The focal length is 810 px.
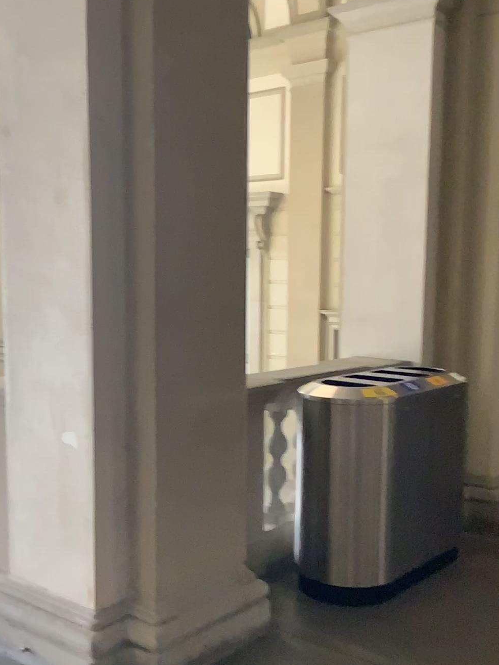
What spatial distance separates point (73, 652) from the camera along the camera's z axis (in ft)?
9.90

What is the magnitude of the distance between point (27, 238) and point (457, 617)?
2.51 metres

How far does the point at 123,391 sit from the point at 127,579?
2.46ft

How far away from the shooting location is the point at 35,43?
9.93ft

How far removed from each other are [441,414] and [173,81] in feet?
6.99

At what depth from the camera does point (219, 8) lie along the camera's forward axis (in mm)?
3196

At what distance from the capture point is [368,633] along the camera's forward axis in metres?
3.51

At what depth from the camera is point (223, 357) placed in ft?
10.7

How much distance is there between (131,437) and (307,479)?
1298 mm

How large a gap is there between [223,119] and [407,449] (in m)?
1.77

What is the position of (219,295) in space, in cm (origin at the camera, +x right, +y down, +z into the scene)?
(-12, -14, 322)

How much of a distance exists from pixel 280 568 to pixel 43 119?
8.43 ft

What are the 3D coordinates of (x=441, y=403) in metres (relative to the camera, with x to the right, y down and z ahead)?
(0.96, 0.35, 4.09)

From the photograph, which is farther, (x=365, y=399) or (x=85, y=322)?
(x=365, y=399)

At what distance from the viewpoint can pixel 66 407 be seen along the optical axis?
306cm

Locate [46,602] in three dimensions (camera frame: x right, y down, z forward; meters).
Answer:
(-0.81, 1.08, 3.19)

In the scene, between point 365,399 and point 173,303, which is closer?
point 173,303

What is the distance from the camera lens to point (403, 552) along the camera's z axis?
397 centimetres

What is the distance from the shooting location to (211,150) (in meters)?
3.19

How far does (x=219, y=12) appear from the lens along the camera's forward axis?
3.19 meters
